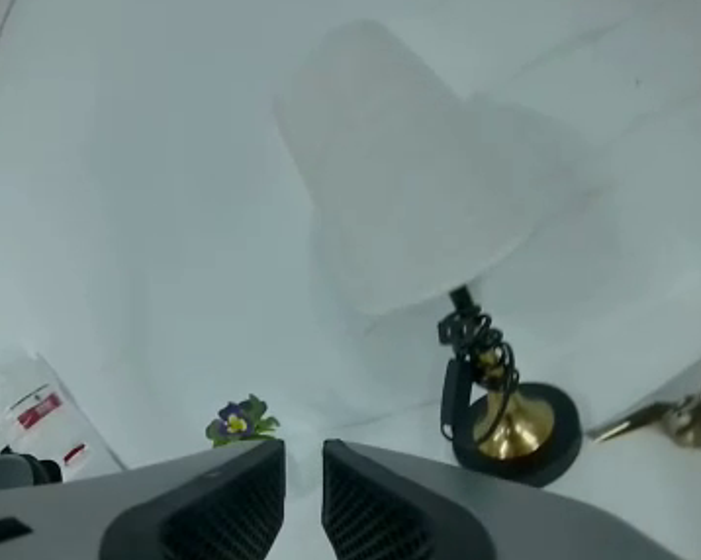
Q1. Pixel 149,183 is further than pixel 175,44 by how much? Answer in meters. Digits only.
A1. 0.079

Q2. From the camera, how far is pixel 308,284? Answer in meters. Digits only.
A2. 0.391

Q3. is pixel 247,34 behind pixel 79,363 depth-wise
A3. no

